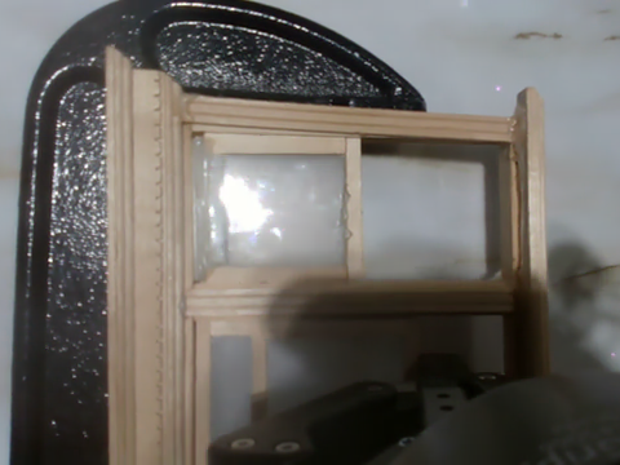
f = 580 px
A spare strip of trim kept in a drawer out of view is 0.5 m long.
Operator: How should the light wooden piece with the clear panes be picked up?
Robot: Gently, by its wooden edges
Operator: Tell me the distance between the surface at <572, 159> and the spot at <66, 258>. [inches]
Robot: about 8.2 in
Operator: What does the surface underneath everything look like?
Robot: It is a pale, whitish surface with a few brown, marble-like streaks.
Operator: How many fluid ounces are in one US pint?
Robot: There are 16 US fluid ounces in one US pint.
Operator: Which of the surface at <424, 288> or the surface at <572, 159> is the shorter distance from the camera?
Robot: the surface at <424, 288>
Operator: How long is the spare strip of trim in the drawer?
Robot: 0.5 m
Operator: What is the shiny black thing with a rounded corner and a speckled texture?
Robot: Possibly a black tray
